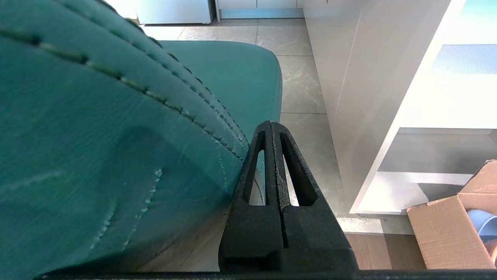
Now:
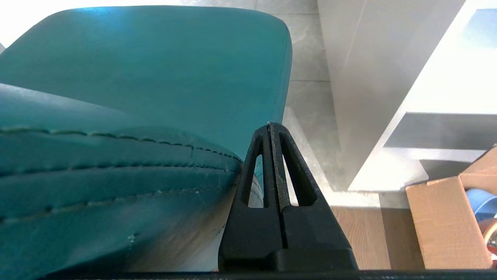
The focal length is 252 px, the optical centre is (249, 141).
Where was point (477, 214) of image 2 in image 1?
[480, 235]
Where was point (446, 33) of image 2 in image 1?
[426, 52]
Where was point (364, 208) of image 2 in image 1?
[366, 234]
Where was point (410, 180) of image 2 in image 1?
[411, 203]
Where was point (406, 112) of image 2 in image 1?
[400, 128]
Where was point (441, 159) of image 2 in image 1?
[439, 183]
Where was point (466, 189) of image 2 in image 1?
[466, 209]
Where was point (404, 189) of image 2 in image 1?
[405, 211]
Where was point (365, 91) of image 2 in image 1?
[360, 116]
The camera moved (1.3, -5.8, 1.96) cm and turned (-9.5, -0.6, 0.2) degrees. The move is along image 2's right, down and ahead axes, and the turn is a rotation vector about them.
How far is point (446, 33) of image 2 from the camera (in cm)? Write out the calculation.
In image 1: (426, 52)
Lens distortion: small
With the camera's turn undone = (426, 52) rotated by (9.5, 0.6, -0.2) degrees = (444, 0)
Parallax in y = 0 - 33 = -33 px
Pixels from centre = 0 - 141 = -141 px
Depth = (focal length × move down - pixels from centre × move ahead) / parallax = (252 × (-5.8) - (-141) × 1.96) / (-33) = (-1461.6 - (-276.36)) / (-33) = -1185.24 / (-33) = 35.9 cm
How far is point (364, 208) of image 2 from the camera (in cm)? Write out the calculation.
In image 1: (366, 234)
Lens distortion: small
With the camera's turn undone = (366, 234) rotated by (9.5, 0.6, -0.2) degrees = (364, 189)
Parallax in y = 189 - 208 = -19 px
Pixels from centre = 189 - 141 = 48 px
Depth = (focal length × move down - pixels from centre × move ahead) / parallax = (252 × (-5.8) - 48 × 1.96) / (-19) = (-1461.6 - 94.08) / (-19) = -1555.68 / (-19) = 81.9 cm
